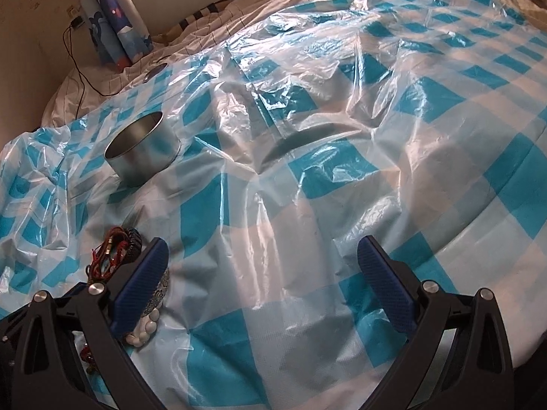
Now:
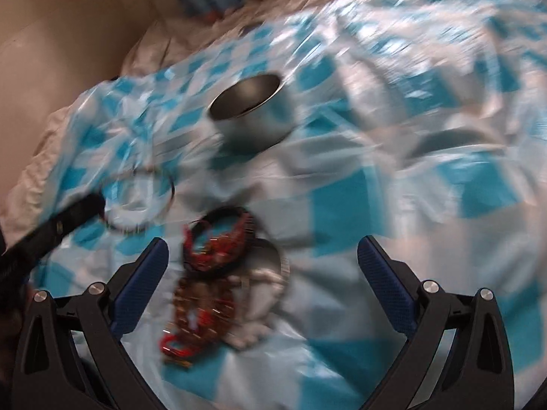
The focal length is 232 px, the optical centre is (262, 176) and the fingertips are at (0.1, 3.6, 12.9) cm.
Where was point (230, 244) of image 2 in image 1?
[122, 261]
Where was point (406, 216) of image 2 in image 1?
[253, 208]
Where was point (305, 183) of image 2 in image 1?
[177, 199]
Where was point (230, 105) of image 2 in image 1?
[120, 145]
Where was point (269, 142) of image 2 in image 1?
[155, 172]
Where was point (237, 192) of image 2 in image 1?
[129, 218]
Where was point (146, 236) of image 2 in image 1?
[66, 271]
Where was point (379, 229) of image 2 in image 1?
[228, 222]
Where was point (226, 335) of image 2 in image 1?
[127, 337]
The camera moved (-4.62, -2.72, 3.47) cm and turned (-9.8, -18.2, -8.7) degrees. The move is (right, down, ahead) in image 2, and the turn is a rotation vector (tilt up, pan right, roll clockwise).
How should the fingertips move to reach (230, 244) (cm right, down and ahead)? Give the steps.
Same point in image 1: (122, 261)
Lens distortion: too large to triangulate
Depth by eye ≈ 17.5 cm
Right of the camera ≈ -2.5 cm
Down from the camera ≈ 5.4 cm
From the fingertips = (right, down, depth) − fingertips = (-2.5, 5.4, 17.5) − (0.1, 3.6, 12.9) = (-2.6, 1.8, 4.6) cm
Between the fingers? no
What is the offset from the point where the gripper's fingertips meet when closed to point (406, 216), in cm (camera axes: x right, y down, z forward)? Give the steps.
Same point in image 1: (253, 208)
Lens distortion: too large to triangulate
Depth by eye ≈ 12.0 cm
Right of the camera ≈ 8.8 cm
Down from the camera ≈ 2.5 cm
From the fingertips = (right, down, depth) − fingertips = (8.8, 2.5, 12.0) − (0.1, 3.6, 12.9) = (8.7, -1.1, -0.9) cm
Between the fingers? no
